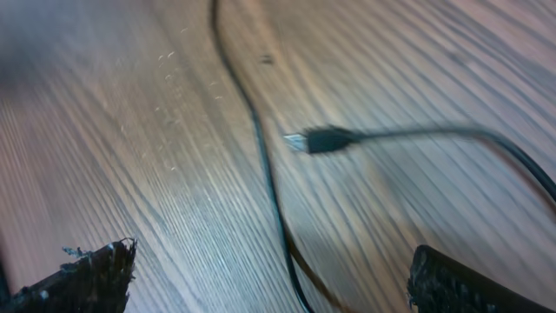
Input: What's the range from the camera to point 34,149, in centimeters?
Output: ~29.8 centimeters.
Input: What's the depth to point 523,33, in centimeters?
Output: ~15.7 centimeters.
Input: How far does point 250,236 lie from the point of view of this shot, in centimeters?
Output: ~20.3 centimeters.
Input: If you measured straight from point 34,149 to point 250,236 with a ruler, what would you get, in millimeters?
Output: ~266 millimeters.
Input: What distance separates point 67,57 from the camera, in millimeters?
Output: ~291 millimeters.
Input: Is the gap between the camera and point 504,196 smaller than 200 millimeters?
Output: Yes.
